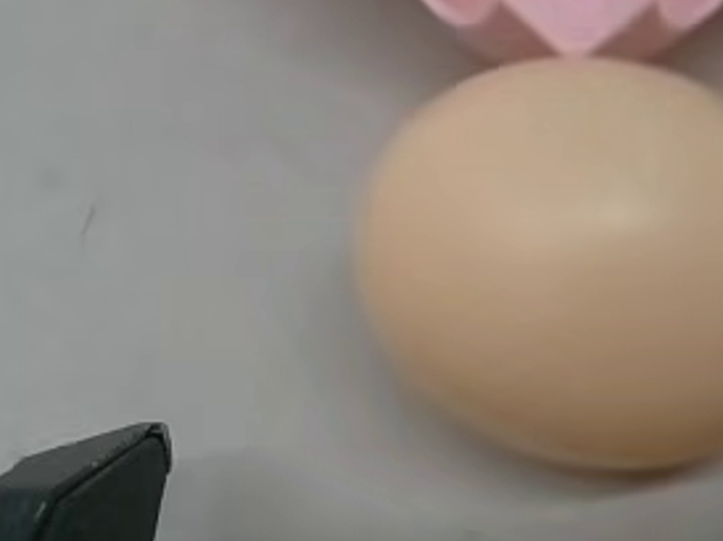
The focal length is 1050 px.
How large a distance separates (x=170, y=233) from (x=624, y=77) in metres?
0.06

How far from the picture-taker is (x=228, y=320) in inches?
4.64

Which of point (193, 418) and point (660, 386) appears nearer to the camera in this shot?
point (660, 386)

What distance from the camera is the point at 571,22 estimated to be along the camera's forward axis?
0.345ft

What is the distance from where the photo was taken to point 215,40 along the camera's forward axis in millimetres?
143

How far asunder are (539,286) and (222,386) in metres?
0.04

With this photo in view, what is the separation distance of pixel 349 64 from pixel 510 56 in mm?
25

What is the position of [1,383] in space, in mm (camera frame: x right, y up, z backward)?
(-40, -13, -116)

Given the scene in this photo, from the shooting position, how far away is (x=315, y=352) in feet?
0.38

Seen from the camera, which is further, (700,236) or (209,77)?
(209,77)

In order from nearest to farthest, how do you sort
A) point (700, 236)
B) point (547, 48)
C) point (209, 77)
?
point (700, 236)
point (547, 48)
point (209, 77)

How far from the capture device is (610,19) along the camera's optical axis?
0.341ft

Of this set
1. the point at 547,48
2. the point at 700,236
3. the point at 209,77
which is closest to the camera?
the point at 700,236

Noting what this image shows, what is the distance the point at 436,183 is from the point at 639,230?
19 millimetres

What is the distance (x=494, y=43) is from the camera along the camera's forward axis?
4.74 inches

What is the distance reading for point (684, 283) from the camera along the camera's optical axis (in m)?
0.09

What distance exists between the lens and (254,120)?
135mm

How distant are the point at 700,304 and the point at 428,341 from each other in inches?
0.97

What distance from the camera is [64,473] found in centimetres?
8.0

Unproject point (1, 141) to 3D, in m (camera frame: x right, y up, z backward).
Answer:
(-0.045, 0.016, -0.136)

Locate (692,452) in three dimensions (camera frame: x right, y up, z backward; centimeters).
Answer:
(3.2, -1.7, -9.8)

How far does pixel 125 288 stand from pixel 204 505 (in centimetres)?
2.9
